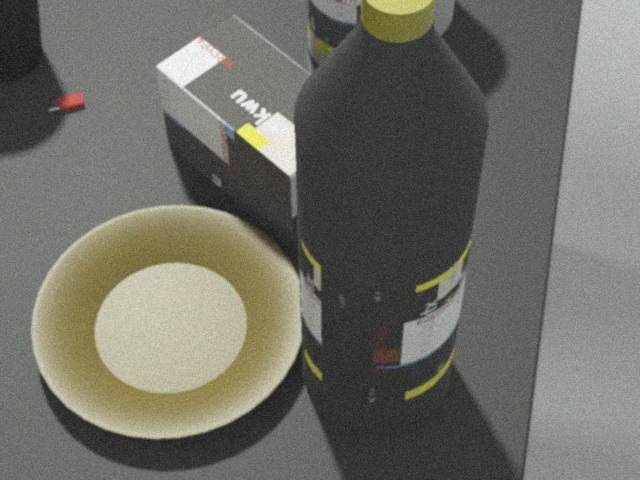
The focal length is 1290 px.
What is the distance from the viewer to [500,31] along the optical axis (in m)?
0.933

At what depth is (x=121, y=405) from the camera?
2.455ft

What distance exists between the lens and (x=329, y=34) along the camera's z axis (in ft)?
2.714

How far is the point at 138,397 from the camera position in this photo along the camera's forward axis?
0.756 metres

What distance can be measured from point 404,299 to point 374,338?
3.9 centimetres

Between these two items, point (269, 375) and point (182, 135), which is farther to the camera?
point (182, 135)

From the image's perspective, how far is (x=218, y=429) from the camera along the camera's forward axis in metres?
0.752

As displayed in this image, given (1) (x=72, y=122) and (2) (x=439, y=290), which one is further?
(1) (x=72, y=122)

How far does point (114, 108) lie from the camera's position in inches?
35.18

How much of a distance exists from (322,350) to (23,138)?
0.302m

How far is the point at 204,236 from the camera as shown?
0.816 metres

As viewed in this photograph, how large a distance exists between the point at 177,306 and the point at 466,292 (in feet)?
0.588

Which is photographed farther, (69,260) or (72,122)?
(72,122)

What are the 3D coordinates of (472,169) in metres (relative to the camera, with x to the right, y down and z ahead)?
(0.068, -0.031, 0.574)

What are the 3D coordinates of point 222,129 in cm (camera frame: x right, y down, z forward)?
(-6.0, -6.8, 79.2)

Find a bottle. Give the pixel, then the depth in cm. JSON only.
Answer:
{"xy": [385, 217], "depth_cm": 57.4}

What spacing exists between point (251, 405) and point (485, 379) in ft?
0.462

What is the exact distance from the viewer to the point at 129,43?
0.929 metres

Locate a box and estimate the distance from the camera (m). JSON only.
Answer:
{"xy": [237, 119], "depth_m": 0.786}
